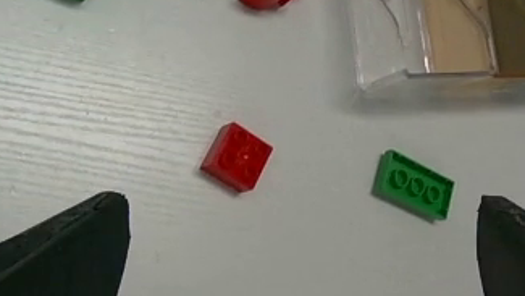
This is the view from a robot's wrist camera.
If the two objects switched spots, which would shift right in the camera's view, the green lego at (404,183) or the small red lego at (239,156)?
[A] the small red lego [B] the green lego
A

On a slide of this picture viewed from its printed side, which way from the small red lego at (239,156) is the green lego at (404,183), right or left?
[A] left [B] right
B

